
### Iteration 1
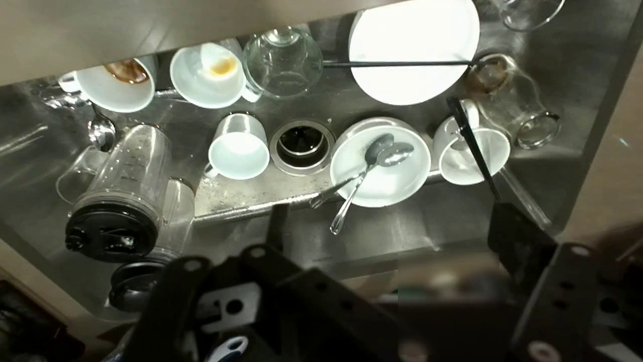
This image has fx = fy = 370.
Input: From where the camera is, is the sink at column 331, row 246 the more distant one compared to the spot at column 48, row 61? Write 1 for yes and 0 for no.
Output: 1
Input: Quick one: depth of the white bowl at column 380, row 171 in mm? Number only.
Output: 656
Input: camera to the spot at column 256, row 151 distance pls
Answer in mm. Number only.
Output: 569
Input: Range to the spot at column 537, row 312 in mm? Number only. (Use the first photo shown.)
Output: 81
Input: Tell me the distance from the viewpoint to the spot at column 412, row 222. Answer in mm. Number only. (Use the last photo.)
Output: 673

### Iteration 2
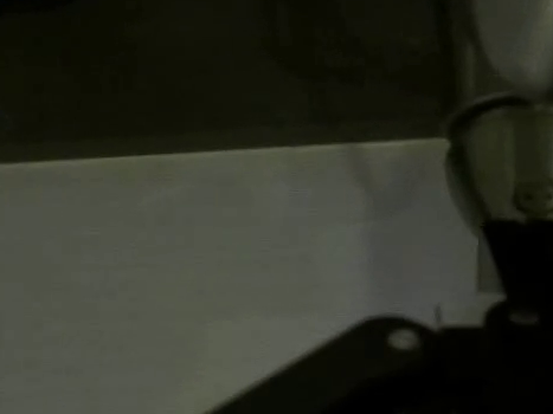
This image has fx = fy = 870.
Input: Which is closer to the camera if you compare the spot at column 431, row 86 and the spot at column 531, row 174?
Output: spot at column 531, row 174
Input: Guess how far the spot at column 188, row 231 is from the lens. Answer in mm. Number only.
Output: 369
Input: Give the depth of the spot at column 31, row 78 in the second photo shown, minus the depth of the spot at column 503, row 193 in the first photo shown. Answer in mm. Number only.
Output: -274
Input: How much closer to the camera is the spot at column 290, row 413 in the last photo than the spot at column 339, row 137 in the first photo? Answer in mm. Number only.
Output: 509
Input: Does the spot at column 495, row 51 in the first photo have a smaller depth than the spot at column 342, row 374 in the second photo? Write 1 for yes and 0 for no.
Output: 0
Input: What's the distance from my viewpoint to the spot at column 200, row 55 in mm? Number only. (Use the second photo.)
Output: 372
